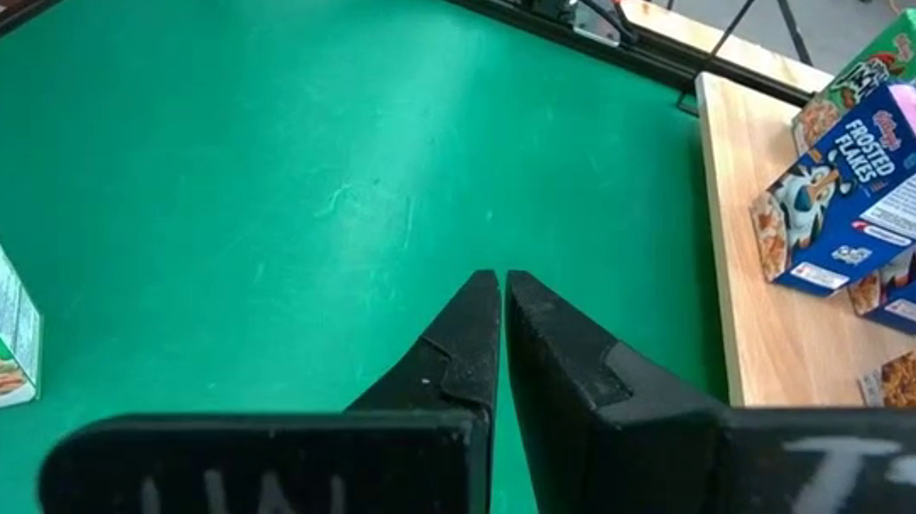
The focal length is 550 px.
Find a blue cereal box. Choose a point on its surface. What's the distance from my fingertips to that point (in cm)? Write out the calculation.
Where the fingertips would meet: at (511, 302), depth ~ 10.9 cm
Blue cereal box: at (893, 173), depth ~ 29.0 cm
Forward = object depth - fingertip depth = 29.0 - 10.9 = 18.1 cm
Right of the fingertips ~ 22.2 cm
Down from the fingertips ~ -3.7 cm
Distance = sqrt(forward**2 + right**2 + down**2) = sqrt(18.1**2 + 22.2**2 + (-3.7)**2) = 28.9 cm
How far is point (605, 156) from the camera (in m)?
0.472
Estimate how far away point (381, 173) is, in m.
0.391
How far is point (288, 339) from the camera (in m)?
0.297
